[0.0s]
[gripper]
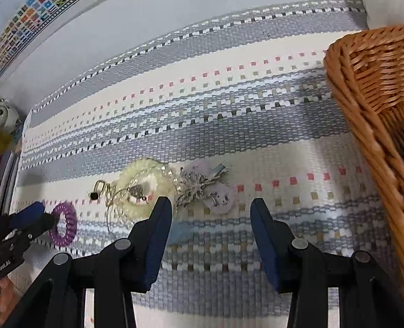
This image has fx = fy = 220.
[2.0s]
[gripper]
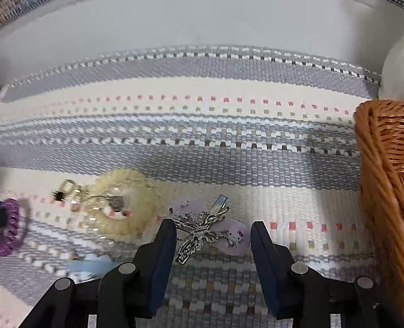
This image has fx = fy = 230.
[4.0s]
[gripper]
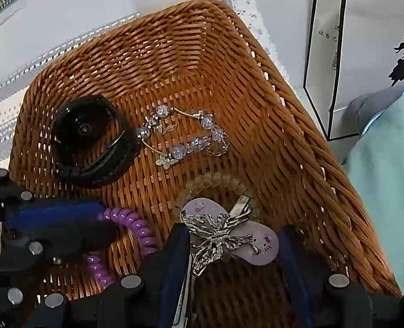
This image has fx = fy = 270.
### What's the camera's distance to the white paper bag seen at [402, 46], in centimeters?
About 27.2 cm.

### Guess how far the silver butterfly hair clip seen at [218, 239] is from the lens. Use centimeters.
About 12.5 cm.

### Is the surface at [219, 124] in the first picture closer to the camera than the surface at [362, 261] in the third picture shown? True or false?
False.

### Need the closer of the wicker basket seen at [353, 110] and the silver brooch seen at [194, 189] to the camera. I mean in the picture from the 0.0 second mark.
The wicker basket.

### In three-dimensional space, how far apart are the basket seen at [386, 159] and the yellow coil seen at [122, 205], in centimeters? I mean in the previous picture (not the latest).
About 16.1 cm.

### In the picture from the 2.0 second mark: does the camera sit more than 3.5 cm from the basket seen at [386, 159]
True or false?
True.

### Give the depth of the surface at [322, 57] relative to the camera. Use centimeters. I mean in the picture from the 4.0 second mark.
About 37.4 cm.

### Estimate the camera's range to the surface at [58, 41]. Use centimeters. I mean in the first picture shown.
About 24.5 cm.

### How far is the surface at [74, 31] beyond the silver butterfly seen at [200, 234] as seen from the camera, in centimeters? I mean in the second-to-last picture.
About 10.2 cm.

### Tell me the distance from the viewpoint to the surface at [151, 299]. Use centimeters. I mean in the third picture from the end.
About 14.4 cm.

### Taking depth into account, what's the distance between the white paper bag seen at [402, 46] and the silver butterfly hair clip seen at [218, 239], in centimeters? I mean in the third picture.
About 36.6 cm.

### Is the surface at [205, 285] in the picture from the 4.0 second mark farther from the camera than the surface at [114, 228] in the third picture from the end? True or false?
False.

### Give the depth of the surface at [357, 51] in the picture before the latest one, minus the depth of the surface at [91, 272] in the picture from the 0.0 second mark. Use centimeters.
14.8 cm.

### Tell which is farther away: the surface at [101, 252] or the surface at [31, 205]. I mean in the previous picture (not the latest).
The surface at [31, 205].

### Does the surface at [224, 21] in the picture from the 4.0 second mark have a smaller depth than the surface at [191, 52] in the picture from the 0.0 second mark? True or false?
True.

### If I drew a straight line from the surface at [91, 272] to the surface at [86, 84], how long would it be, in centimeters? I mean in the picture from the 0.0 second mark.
About 30.0 cm.

